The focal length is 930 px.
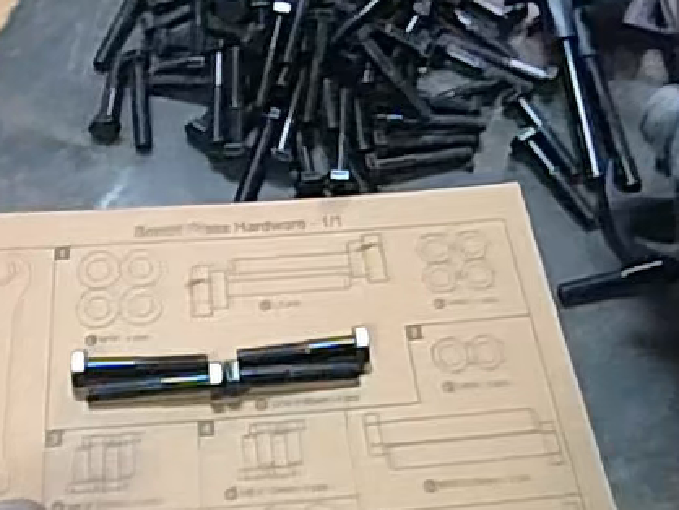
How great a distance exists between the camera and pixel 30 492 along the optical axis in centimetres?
39.2

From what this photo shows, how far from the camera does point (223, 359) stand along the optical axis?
42.5 centimetres

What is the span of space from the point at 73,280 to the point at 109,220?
0.123 ft

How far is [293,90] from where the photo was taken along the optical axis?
502 millimetres

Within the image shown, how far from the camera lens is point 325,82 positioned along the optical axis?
1.649ft

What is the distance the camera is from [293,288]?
457 mm

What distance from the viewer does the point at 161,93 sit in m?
0.51

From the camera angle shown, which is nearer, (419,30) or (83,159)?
(83,159)

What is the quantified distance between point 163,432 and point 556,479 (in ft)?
0.56

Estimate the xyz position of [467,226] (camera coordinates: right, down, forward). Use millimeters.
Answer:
(64, -15, 478)

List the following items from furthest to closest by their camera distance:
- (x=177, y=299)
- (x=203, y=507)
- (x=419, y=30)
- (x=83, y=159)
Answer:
(x=419, y=30)
(x=83, y=159)
(x=177, y=299)
(x=203, y=507)

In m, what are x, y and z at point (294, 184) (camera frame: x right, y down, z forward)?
(-0.024, -0.038, 0.497)

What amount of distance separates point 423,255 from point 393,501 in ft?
0.40

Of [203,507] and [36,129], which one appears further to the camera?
[36,129]

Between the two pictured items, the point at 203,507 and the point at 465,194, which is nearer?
the point at 203,507

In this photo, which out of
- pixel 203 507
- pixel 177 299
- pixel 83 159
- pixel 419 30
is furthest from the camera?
pixel 419 30

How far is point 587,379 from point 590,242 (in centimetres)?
7.5

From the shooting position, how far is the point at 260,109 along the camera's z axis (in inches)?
19.74

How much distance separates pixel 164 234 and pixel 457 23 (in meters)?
0.23

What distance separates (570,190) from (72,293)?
0.27 meters

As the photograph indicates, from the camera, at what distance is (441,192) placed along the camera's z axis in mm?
490

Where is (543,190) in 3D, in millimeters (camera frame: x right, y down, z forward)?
(109, -35, 507)

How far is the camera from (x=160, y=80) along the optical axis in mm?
513
